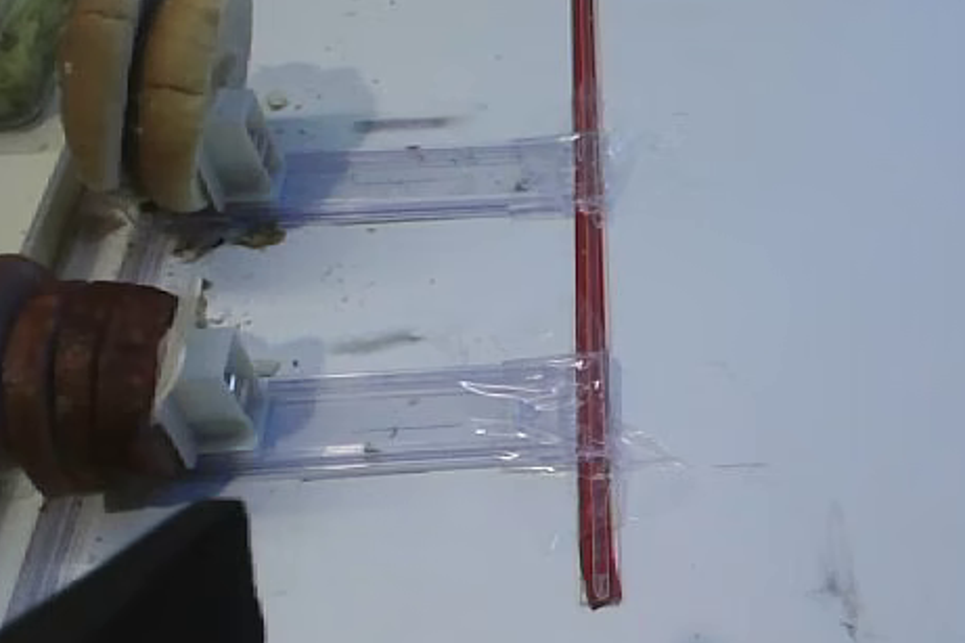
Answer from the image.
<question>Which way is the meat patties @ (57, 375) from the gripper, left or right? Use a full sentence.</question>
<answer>The meat patties @ (57, 375) is positioned to the gripper's left.</answer>
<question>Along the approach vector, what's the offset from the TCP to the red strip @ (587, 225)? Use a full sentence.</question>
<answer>Along where the gripper points, the separation between its tips and the red strip @ (587, 225) is 24.8 cm.</answer>
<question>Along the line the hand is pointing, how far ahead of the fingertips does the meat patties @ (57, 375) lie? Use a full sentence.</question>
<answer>The fingertips would come level with the meat patties @ (57, 375) after a forward move of 13.7 cm.</answer>
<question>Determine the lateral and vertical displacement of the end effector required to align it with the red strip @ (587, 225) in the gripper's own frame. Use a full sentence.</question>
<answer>The alignment correction needed for the red strip @ (587, 225) in gripper coordinates is 1.3 cm to the left and 3.6 cm down.</answer>
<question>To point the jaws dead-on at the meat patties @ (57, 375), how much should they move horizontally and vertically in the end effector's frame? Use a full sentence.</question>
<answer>To line the gripper up with the meat patties @ (57, 375) in its own frame, it should move 14.3 cm to the left and 4.0 cm down.</answer>
